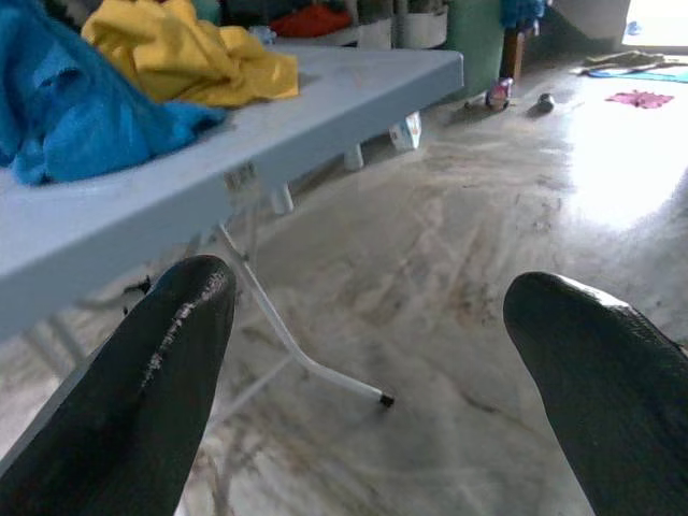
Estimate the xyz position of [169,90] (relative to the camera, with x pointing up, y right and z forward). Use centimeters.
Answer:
(17.7, -18.7, 46.0)

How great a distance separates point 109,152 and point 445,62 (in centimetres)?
39.9

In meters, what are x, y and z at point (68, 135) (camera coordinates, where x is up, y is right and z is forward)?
(0.105, -0.237, 0.372)

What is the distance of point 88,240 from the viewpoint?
32.4cm

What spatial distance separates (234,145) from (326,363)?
2.431 feet

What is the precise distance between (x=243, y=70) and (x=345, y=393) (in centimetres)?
71.7

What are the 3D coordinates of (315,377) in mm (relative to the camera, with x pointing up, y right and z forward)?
(-279, -74, 1031)

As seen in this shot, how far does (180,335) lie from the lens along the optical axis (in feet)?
0.24

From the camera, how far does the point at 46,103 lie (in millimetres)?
369

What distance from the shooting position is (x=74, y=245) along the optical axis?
31.9cm

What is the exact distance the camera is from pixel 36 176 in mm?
378

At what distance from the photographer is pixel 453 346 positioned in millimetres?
1051

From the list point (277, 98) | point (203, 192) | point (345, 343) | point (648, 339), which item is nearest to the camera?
point (648, 339)

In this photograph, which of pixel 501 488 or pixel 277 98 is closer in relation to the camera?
pixel 277 98

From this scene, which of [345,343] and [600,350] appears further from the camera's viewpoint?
[345,343]

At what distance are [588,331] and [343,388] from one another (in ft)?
3.16

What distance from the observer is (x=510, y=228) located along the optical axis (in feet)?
4.56

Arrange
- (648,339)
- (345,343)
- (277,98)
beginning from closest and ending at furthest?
(648,339) < (277,98) < (345,343)

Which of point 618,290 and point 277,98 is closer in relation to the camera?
point 277,98

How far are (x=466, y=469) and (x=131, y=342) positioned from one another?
0.90 meters

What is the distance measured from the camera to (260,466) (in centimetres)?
88.8

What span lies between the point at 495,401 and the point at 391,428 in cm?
22.6

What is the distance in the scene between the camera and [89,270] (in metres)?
0.33
